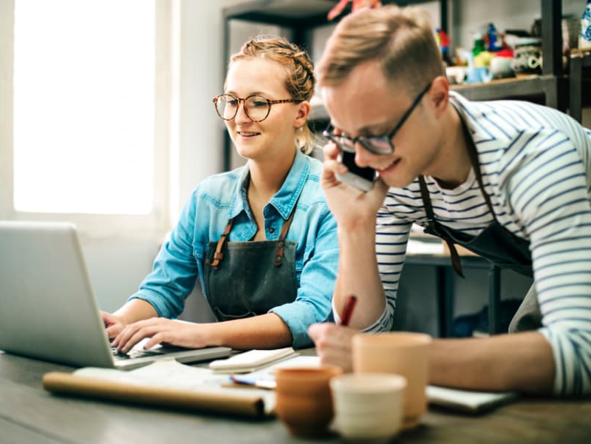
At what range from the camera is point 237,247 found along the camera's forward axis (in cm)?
163

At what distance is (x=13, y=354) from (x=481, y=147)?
872 mm

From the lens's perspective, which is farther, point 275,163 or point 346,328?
point 275,163

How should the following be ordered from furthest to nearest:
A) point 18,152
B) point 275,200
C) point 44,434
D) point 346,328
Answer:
point 18,152
point 275,200
point 346,328
point 44,434

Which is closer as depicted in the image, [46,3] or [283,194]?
[283,194]

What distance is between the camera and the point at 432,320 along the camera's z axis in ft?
10.8

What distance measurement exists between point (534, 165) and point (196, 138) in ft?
8.80

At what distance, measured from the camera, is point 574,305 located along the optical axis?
0.93 meters

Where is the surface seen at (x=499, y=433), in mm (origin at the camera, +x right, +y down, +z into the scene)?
(215, 222, 757)

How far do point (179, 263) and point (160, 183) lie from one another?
188cm

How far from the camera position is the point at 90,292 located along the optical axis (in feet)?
3.37

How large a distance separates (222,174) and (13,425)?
994 millimetres

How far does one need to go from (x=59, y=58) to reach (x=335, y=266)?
7.09ft

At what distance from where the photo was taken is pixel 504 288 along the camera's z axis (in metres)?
3.01

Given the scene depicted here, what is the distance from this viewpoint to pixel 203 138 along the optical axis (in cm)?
357

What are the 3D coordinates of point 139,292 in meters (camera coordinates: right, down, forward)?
(-0.35, 0.16, 1.62)

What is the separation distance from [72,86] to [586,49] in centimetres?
212

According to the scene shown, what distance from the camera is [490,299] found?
7.80 ft

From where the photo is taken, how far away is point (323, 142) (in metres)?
3.35

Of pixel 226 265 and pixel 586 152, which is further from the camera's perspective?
pixel 226 265

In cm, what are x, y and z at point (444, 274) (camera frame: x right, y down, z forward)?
(62, 22, 302)

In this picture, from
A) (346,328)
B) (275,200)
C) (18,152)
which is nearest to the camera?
(346,328)

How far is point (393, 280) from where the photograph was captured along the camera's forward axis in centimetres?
134
